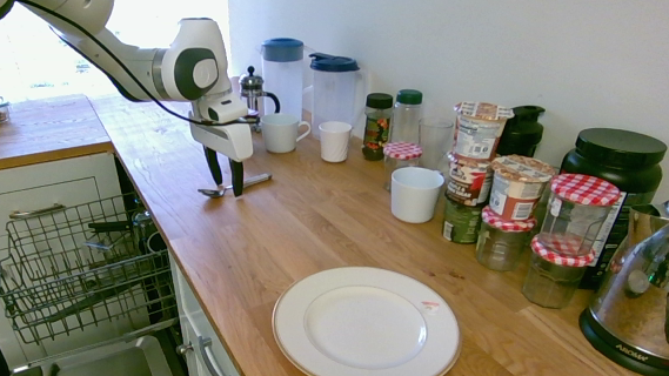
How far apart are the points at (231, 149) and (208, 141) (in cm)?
9.7
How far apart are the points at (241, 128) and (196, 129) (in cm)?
16.6
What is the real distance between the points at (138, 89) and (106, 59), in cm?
7.1
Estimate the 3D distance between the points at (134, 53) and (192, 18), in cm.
11.9
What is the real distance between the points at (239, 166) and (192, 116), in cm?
16.1
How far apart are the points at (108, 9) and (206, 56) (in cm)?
20.7
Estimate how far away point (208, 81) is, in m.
0.801
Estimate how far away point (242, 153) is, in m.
0.883
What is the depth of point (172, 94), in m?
0.781
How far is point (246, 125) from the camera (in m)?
0.873
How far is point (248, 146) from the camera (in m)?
0.886
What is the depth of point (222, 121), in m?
0.847
